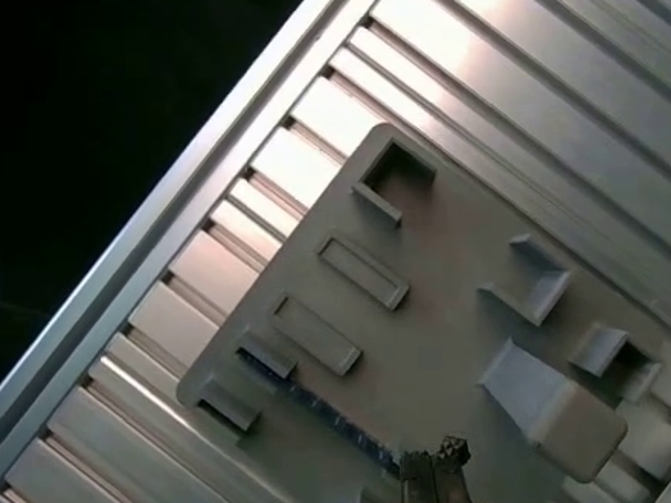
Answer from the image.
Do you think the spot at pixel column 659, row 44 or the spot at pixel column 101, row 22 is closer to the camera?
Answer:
The spot at pixel column 659, row 44 is the nearer one.
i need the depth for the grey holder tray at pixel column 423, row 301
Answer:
Maybe 358mm.
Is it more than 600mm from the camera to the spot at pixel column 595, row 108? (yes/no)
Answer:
No
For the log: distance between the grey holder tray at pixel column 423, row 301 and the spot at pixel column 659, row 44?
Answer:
approx 218mm
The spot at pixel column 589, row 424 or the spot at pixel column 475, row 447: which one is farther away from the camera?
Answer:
The more distant is the spot at pixel column 475, row 447.
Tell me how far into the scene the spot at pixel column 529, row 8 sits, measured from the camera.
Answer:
Maybe 362mm.
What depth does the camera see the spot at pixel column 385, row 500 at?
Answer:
355mm.
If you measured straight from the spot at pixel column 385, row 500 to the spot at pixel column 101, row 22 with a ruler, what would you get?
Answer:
Estimated: 1166mm.
